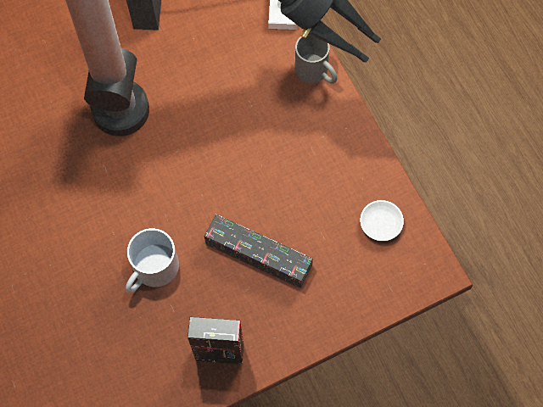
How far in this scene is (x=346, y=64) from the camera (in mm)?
2886

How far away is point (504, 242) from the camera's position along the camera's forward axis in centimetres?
269.1

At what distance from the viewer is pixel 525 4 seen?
9.673 feet

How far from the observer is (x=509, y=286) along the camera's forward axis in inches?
104.27

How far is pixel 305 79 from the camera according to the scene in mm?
2064

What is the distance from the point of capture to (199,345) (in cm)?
175.6

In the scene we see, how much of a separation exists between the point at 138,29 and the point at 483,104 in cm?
111.3

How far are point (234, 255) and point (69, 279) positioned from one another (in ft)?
1.012

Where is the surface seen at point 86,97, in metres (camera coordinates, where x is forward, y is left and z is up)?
(1.908, 0.339, 0.194)

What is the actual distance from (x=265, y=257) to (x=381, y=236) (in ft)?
0.742

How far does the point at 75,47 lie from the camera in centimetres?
210.8

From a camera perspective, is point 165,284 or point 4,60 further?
point 4,60

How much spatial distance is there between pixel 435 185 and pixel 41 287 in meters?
1.210

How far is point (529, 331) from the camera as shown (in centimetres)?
260.5

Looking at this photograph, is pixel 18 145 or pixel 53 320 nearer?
pixel 53 320

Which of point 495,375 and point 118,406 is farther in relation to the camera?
point 495,375

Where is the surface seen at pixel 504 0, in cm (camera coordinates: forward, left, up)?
(295.4, -66.1, 57.7)
